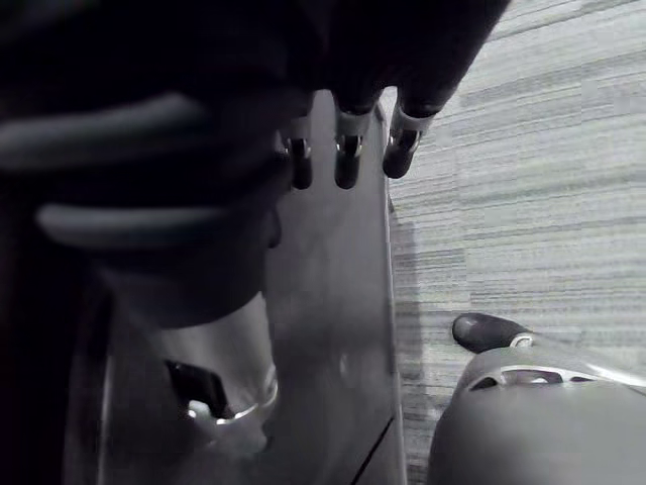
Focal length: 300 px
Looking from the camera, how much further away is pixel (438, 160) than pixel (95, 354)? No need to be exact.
Approximately 57 centimeters.

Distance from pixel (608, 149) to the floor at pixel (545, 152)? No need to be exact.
approx 9 centimeters

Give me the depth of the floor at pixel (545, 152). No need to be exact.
Somewhere near 56 centimeters.

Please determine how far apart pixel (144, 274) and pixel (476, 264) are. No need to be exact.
Just about 61 centimeters.

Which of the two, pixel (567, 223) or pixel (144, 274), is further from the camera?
I'd go with pixel (567, 223).

